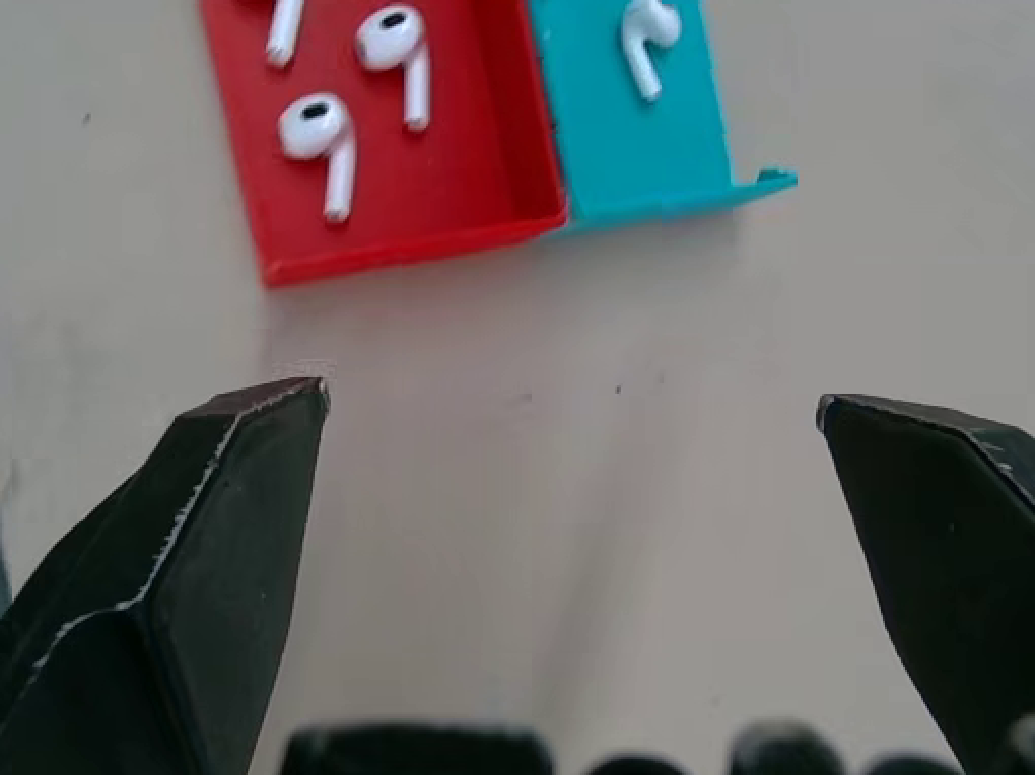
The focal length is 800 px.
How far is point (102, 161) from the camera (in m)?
0.190
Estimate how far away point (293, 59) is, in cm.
20.4
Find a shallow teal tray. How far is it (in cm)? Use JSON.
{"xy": [646, 149], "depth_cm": 23.6}
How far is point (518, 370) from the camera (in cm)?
22.2
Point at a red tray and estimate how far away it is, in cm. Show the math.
Pixel: (475, 183)
Opposite edges: (220, 84), (528, 22)
Size in the image = √((528 − 220)² + (84 − 22)²) = 314 px
Real size ≈ 7.8 cm
Depth = focal length × real size ÷ size in the image = 800 × 7.8 ÷ 314 = 19.9 cm
